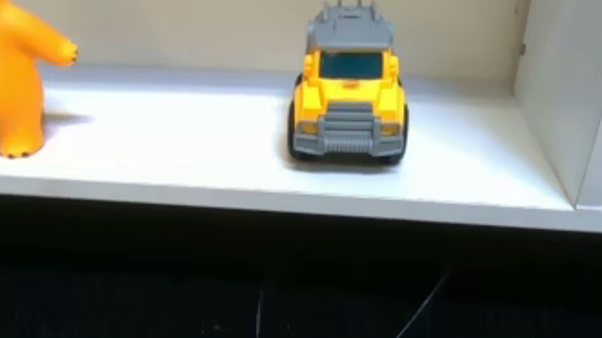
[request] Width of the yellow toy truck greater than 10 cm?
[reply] nope
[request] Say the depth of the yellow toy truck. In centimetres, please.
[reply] The camera is 29.0 cm from the yellow toy truck.
